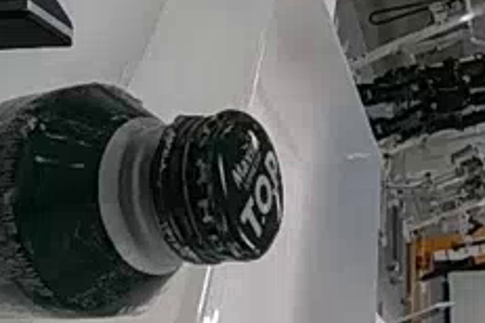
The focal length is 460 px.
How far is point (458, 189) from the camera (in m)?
3.919
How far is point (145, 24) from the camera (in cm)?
28.1
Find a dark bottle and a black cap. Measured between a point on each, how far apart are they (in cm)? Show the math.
Dark bottle: pixel (76, 196), depth ≈ 10.5 cm
Black cap: pixel (215, 175), depth ≈ 10.1 cm
Difference in the image plane ≈ 3.3 cm
Depth difference = 10.5 - 10.1 = 0.4 cm
Distance = √(difference in the image plane² + depth difference²) = √(3.3² + 0.4²) = 3.3 cm
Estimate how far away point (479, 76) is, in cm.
267.8
